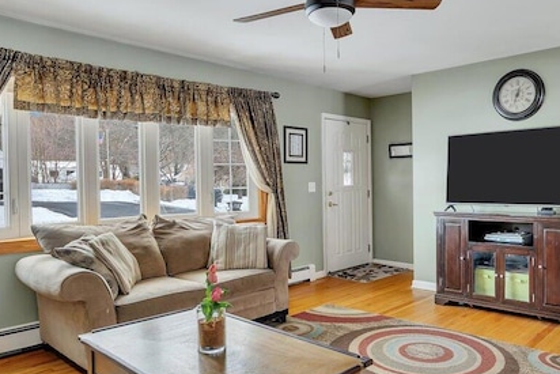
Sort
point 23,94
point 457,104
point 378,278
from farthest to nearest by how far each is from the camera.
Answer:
point 378,278 → point 457,104 → point 23,94

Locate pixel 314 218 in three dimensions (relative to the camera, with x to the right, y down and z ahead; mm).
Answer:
(442, 385, 5792)

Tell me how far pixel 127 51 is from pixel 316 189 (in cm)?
268

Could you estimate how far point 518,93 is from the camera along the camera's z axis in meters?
4.31

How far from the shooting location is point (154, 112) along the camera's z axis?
4308mm

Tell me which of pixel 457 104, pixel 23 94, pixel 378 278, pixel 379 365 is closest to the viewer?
pixel 379 365

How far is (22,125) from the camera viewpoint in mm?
3744

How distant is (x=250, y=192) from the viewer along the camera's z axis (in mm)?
5237

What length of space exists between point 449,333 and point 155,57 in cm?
347

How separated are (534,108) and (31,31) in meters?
4.29

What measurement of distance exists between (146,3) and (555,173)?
352cm

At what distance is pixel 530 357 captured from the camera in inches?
120

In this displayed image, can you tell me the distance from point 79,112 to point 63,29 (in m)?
0.65

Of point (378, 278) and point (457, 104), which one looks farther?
point (378, 278)

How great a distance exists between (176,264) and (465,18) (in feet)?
9.82

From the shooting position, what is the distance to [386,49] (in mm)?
4211

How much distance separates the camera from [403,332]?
366 centimetres

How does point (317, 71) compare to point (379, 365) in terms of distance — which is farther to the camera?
point (317, 71)

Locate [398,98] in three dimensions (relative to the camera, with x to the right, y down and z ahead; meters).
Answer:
(1.65, -1.22, 6.30)

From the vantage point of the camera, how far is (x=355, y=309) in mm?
4363

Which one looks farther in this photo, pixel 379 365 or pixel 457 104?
pixel 457 104

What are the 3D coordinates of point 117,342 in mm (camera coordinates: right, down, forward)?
(-740, 715, 2278)

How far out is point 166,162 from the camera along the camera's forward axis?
4.55 m
